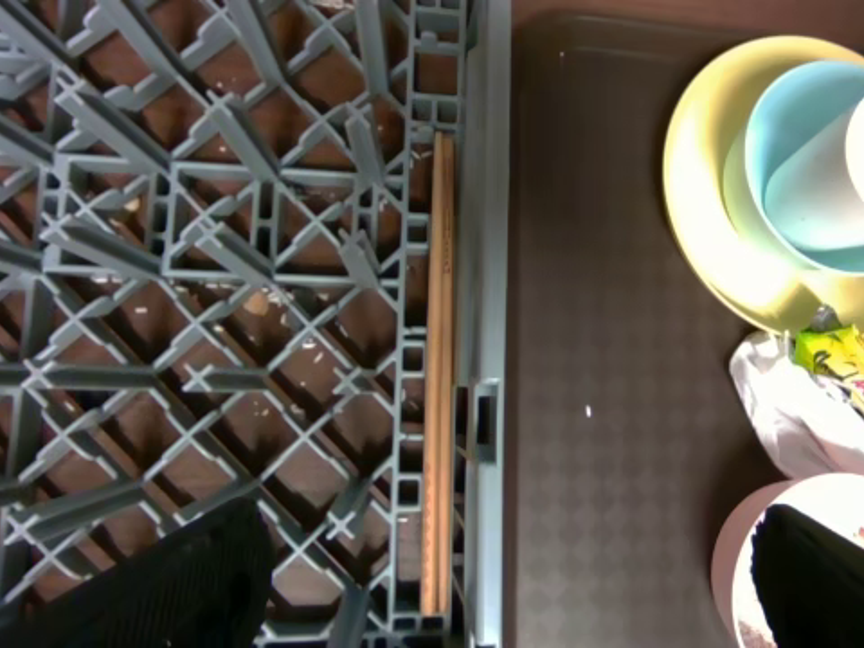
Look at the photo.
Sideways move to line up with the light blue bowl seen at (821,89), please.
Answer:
right by 16.9 cm
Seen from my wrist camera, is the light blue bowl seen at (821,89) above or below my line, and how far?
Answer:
up by 4.8 cm
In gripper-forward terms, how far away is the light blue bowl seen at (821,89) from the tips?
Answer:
27.0 cm
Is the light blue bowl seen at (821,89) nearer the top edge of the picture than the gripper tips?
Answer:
yes
